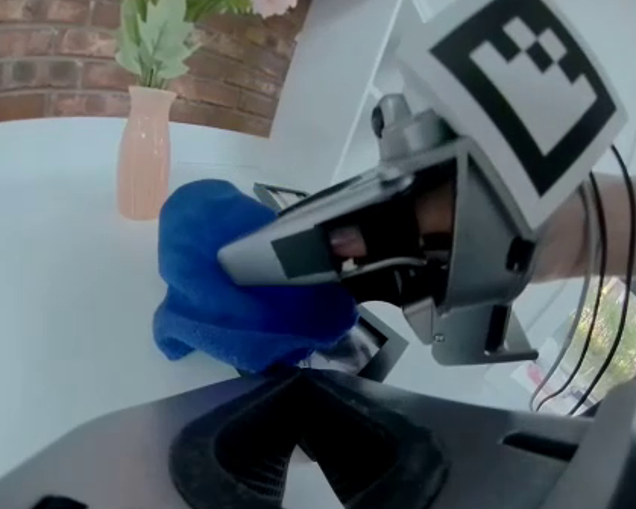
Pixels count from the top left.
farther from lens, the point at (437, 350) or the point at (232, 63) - the point at (232, 63)
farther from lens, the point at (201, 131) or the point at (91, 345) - the point at (201, 131)
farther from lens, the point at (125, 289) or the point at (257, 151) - the point at (257, 151)
